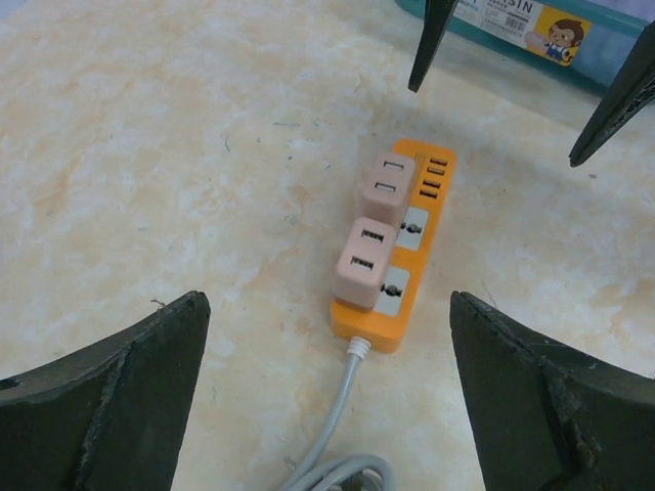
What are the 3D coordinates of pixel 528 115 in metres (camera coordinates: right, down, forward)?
(0.180, -0.117, 0.393)

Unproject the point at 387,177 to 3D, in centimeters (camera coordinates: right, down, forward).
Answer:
(3.6, -4.1, 26.9)

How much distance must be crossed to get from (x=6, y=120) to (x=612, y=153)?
0.545 m

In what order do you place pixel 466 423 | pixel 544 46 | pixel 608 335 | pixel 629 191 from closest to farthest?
pixel 466 423, pixel 608 335, pixel 629 191, pixel 544 46

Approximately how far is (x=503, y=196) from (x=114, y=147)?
334 mm

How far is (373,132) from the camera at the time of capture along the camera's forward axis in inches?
15.32

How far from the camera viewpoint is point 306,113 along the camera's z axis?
0.403 m

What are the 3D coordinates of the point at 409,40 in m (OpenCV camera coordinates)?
(0.084, -0.209, 0.448)

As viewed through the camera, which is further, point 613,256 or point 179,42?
point 179,42

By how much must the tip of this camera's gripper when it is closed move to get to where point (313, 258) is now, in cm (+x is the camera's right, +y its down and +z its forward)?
(-1.0, -1.0, 18.0)

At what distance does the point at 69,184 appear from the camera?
37.1cm

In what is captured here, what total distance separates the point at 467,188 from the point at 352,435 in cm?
20.8

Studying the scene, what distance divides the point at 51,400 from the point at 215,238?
0.924ft

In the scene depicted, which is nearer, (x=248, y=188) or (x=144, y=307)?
(x=144, y=307)

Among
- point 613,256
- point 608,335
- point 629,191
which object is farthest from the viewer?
point 629,191

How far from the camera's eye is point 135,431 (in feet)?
0.305

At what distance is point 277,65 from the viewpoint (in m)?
0.436

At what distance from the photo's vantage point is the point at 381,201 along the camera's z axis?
26.1cm

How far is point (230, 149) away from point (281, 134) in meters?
0.047

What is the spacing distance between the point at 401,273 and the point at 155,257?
0.185 meters

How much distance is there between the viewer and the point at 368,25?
0.462m

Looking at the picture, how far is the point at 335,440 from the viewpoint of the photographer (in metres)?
0.269

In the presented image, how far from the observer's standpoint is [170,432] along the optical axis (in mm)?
113

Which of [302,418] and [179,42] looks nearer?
[302,418]

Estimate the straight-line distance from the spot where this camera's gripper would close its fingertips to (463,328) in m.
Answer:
0.044

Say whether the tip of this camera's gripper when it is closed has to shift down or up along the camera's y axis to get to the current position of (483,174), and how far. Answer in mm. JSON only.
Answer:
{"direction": "up", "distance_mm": 78}

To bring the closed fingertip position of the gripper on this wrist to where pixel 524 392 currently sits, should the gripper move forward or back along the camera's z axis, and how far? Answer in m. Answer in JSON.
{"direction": "back", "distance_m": 0.056}
